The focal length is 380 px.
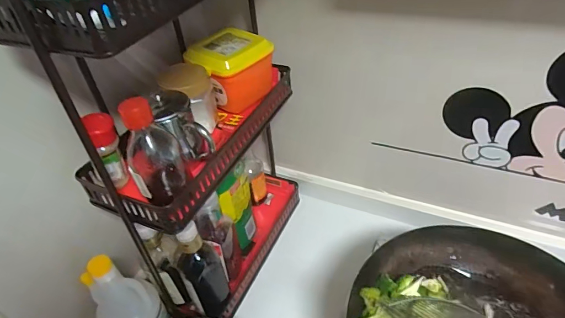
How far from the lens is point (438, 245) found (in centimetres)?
59.8

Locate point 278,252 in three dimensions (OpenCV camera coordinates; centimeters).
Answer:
(-0.7, 18.9, 77.6)

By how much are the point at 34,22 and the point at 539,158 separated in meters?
0.680

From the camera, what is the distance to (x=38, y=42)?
31.6 centimetres

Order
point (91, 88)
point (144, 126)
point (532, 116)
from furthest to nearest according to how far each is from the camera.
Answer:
point (532, 116), point (91, 88), point (144, 126)

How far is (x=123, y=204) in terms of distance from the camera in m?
0.456

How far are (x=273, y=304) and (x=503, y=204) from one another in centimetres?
45.9

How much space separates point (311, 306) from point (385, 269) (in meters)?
0.180

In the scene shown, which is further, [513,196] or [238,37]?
[513,196]

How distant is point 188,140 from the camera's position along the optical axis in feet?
1.659

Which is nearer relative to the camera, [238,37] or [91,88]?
[91,88]

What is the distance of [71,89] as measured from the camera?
467mm

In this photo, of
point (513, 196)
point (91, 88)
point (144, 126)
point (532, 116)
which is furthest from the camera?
point (513, 196)

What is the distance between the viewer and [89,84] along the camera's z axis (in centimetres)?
48.2

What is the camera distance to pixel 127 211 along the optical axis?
46.3 cm

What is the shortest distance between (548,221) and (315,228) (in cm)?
41.7

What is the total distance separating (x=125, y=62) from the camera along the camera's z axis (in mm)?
565

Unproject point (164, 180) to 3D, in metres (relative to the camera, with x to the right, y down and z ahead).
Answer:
(-0.150, 0.028, 0.489)

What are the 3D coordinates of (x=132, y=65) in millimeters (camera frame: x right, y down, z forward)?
(-226, -140, 577)

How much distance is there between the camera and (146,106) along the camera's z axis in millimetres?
408

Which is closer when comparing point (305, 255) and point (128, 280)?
point (128, 280)

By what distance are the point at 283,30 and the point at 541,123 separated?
1.405 feet

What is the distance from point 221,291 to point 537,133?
1.812ft
